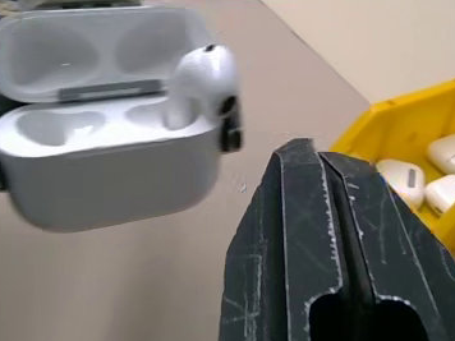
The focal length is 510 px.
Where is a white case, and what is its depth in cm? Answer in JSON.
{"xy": [87, 162], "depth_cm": 11.1}
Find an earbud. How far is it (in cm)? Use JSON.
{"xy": [203, 81], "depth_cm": 11.6}
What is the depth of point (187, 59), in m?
0.121
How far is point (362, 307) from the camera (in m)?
0.059
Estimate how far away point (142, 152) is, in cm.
11.4
